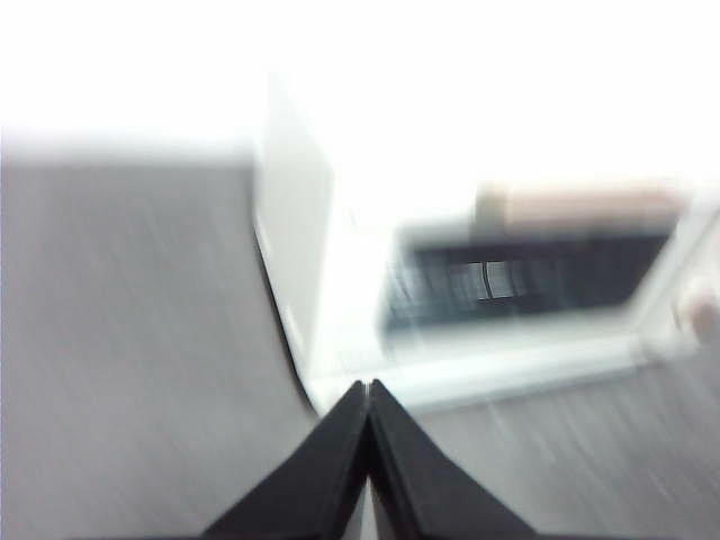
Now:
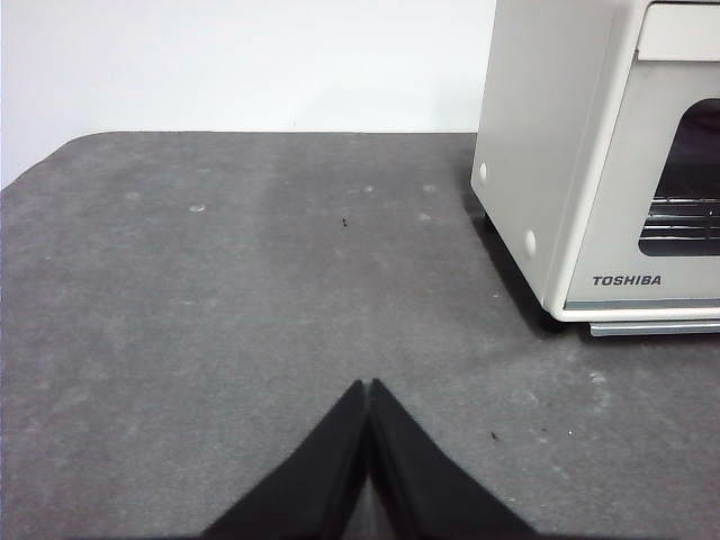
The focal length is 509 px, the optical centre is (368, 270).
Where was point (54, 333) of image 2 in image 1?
out of view
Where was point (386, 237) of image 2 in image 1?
[168, 289]
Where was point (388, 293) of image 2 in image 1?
[162, 361]
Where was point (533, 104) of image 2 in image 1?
[287, 196]
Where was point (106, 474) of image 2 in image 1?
out of view
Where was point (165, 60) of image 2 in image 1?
out of view
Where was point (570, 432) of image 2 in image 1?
hidden
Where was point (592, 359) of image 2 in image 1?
hidden
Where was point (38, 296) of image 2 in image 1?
out of view
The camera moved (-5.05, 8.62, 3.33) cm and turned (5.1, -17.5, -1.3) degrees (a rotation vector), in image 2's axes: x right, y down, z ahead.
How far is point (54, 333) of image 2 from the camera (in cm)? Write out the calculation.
Match in image 1: out of view, so can't triangulate
Depth by eye ~ 33.1 cm
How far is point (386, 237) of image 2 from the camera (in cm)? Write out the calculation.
Match in image 1: (168, 289)
Lens distortion: small
Without the rotation = (168, 289) rotated by (-5.1, 17.5, 1.3) degrees = (331, 330)
Parallax in y = 330 - 237 = 93 px
Pixels from centre = 330 - 270 = 60 px
Depth = (focal length * move down - pixels from centre * move ahead) / parallax = (509 * 8.62 - 60 * 3.33) / 93 = (4387.58 - 199.8) / 93 = 4187.78 / 93 = 45.0 cm
